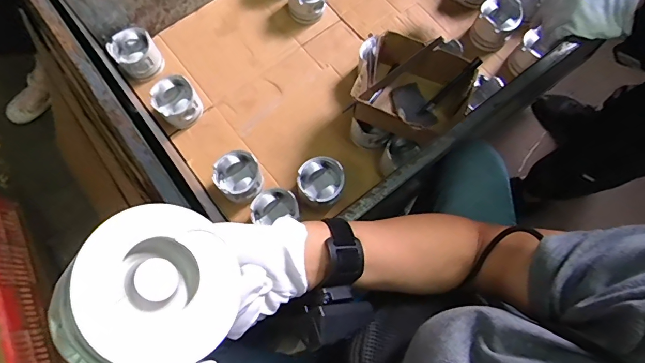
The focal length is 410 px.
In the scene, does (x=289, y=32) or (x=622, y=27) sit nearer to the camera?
(x=622, y=27)

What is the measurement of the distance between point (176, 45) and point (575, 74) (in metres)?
1.055

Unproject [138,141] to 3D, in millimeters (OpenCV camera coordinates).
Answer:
(-236, -51, 532)

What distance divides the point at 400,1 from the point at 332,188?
0.528 metres

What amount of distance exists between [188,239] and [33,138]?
1269 millimetres

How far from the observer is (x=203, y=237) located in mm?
253

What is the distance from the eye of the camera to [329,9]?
3.368ft

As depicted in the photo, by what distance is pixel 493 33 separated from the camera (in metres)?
0.930

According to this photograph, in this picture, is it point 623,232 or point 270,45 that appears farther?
point 270,45

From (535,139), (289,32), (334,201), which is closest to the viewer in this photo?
(334,201)

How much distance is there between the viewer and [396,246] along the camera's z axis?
368mm

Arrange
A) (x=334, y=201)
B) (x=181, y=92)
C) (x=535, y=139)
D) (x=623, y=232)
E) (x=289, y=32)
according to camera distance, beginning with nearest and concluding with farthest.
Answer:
(x=623, y=232) → (x=334, y=201) → (x=181, y=92) → (x=289, y=32) → (x=535, y=139)

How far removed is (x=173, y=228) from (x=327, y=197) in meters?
0.580

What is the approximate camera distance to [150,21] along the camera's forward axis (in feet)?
3.166

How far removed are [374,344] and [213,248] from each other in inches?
7.18

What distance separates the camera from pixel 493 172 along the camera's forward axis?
71.7cm

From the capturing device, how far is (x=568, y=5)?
1.971 ft

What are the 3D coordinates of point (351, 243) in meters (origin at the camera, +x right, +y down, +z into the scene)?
(0.024, 0.051, 0.345)

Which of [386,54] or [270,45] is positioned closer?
[386,54]

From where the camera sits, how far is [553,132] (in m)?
1.253

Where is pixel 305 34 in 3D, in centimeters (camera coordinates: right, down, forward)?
(-4.1, -35.8, 101.1)

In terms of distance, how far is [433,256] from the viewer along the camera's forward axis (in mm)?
380
